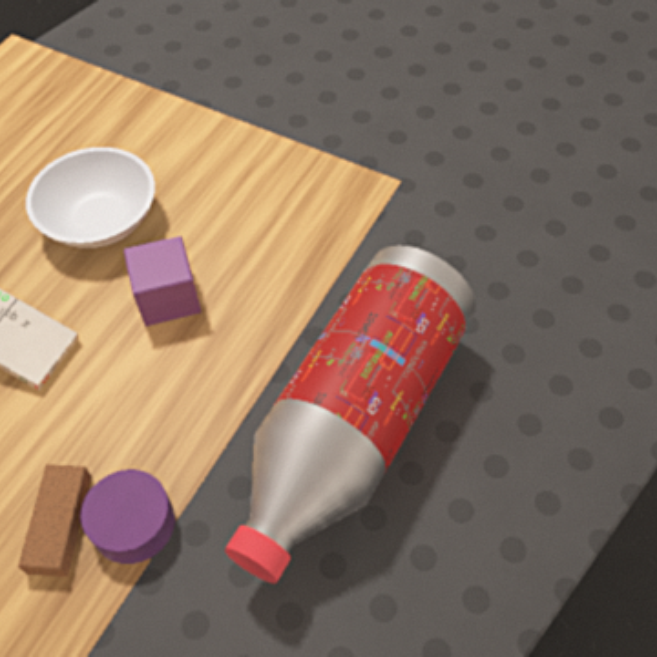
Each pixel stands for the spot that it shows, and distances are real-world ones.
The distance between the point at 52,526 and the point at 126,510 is 41 mm.
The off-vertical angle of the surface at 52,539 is 90 degrees.
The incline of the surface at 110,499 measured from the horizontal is 0 degrees.
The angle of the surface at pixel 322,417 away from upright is 89 degrees.
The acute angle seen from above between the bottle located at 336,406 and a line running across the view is 60 degrees.
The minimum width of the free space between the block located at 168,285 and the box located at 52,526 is 103 mm.
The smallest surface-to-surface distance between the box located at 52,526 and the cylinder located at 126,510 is 6 mm.
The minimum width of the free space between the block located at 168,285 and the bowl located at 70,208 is 21 mm.
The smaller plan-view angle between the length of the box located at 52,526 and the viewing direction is 6 degrees.
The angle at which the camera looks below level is 57 degrees.
